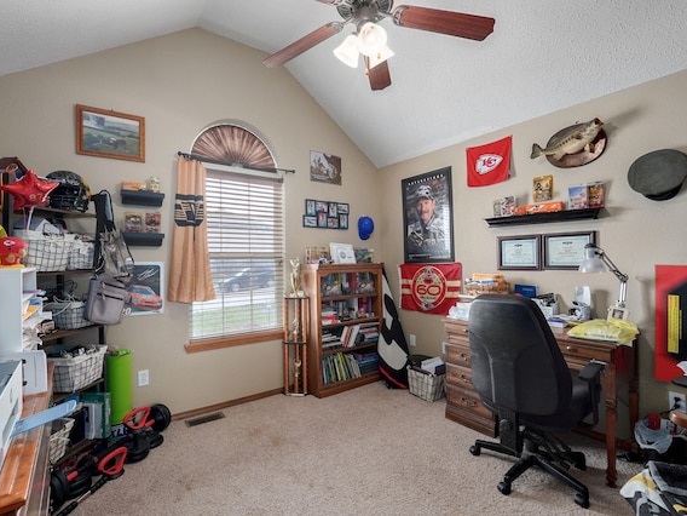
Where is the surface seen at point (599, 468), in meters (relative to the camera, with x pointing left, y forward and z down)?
(-1.56, 2.10, 1.28)

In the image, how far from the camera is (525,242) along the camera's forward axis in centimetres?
281

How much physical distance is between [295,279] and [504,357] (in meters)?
2.06

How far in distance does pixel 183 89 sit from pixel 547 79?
112 inches

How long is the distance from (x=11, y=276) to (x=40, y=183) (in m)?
0.74

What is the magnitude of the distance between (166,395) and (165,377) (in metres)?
0.15

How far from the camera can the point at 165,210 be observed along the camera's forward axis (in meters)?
2.74

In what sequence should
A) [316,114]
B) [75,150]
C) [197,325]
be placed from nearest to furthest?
1. [75,150]
2. [197,325]
3. [316,114]

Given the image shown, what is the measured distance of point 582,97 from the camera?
8.07 ft

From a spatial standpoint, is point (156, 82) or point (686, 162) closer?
point (686, 162)

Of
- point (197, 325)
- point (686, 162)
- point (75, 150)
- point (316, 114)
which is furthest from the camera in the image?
point (316, 114)

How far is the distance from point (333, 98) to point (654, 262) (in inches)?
117

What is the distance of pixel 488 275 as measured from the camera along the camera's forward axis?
9.51 feet

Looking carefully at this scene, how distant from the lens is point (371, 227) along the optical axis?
3.90m

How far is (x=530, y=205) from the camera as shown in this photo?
8.95ft

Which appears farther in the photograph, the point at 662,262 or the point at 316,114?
the point at 316,114

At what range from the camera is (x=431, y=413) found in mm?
2845

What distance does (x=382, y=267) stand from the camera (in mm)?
3712

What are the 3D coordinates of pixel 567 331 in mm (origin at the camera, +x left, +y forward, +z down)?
(-1464, 2243, 479)

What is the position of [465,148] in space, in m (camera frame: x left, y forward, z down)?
(-1.14, 3.21, -1.03)

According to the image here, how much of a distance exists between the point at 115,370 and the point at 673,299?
3.68m

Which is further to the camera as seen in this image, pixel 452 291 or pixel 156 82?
pixel 452 291

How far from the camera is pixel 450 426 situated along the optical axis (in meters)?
2.62
